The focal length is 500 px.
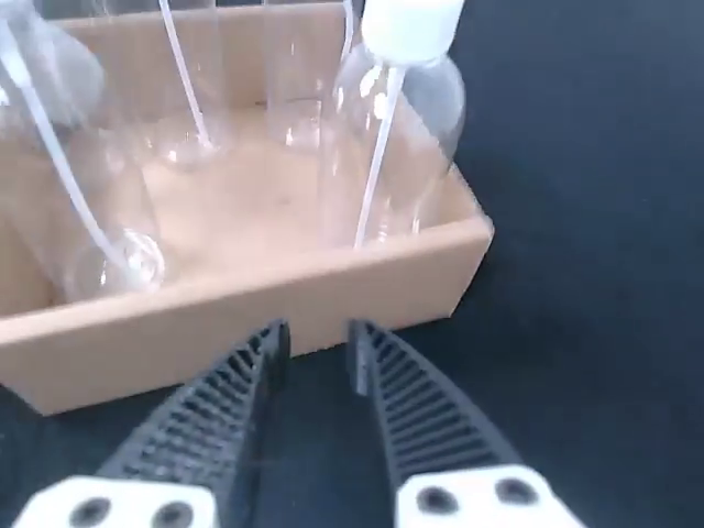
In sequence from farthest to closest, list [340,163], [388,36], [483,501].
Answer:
[340,163], [388,36], [483,501]

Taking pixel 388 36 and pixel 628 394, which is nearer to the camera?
pixel 388 36

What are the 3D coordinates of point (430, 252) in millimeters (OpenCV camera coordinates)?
(27, -2, 159)

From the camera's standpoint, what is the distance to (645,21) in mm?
336

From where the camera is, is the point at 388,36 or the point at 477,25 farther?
the point at 477,25

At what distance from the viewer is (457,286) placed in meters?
0.183

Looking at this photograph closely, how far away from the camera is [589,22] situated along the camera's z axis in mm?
333

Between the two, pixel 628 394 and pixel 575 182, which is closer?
pixel 628 394

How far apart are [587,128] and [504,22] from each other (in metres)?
0.104

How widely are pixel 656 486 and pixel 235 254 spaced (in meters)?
0.177

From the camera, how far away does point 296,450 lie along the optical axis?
0.551 ft

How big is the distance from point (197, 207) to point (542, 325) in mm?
157

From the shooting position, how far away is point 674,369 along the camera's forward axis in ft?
0.618

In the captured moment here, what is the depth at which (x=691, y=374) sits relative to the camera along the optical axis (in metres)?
0.187

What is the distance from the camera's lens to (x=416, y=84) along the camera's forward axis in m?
0.130

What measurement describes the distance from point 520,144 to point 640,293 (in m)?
0.096

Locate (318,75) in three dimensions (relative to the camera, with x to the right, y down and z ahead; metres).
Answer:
(-0.012, -0.085, 0.233)

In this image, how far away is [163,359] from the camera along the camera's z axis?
0.536 feet

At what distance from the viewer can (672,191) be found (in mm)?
241

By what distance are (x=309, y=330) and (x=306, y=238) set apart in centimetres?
5.9

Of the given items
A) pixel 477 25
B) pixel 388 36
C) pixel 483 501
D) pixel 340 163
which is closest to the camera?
pixel 483 501

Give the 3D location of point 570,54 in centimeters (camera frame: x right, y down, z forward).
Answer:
(13.9, -12.6, 31.0)

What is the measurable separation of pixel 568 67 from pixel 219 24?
0.206m
